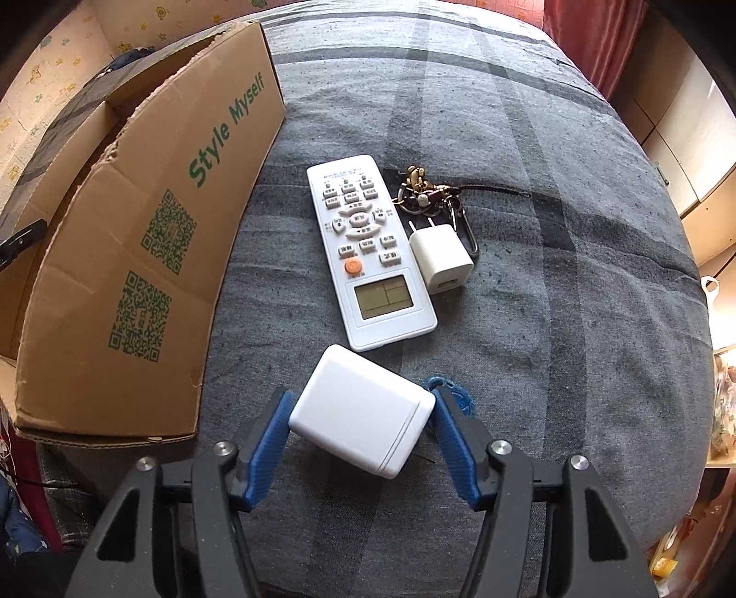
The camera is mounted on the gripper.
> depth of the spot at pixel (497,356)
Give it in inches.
5.6 in
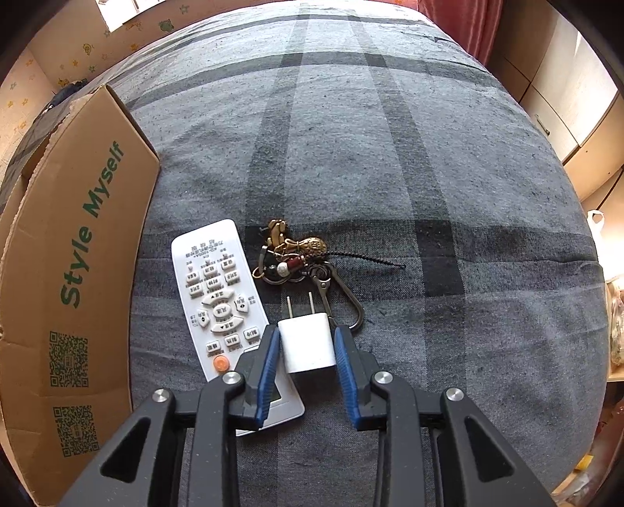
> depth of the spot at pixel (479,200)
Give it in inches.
5.8 in
